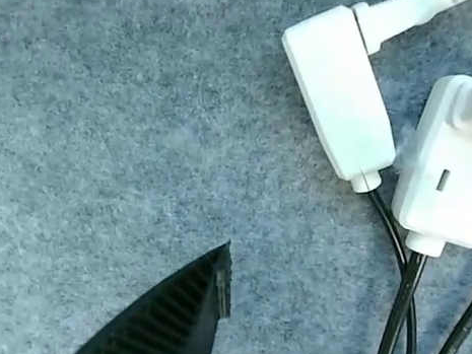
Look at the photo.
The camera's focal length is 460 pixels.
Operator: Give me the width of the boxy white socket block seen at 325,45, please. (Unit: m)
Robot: about 0.022 m
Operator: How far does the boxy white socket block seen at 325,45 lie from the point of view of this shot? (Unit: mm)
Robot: about 142 mm
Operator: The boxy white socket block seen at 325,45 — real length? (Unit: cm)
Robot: about 5.9 cm
